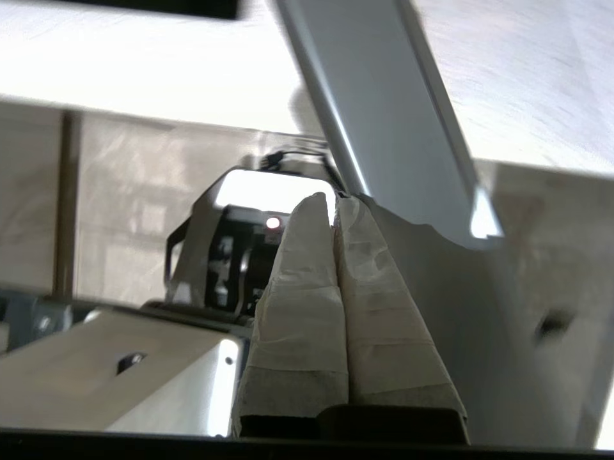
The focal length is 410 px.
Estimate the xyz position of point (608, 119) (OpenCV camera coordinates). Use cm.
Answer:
(25.3, -9.3, 35.4)

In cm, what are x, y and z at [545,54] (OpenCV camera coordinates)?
(20.1, -14.8, 35.3)

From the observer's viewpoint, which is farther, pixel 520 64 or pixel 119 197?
pixel 119 197

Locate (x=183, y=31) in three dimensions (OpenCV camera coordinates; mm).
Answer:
(-122, -194, 395)

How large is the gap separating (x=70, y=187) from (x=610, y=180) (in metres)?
1.413

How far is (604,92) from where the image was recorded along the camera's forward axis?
352 millimetres

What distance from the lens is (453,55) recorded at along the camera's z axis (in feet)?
1.194

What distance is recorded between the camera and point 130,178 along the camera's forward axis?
1.290 m

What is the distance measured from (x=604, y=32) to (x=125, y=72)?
0.435 metres

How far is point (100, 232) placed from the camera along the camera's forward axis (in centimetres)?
134.0

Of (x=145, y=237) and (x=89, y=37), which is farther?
(x=145, y=237)

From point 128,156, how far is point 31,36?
0.903 metres

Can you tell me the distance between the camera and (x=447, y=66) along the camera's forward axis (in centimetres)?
36.6

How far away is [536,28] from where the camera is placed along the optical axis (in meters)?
0.351

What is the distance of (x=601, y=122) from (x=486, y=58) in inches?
4.35

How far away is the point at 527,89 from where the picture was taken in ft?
1.179

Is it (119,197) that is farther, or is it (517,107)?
(119,197)

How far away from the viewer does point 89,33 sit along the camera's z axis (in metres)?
0.410

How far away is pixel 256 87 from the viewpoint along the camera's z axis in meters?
0.393

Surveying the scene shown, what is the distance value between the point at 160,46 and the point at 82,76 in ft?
0.309

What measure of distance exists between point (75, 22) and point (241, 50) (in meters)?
0.182
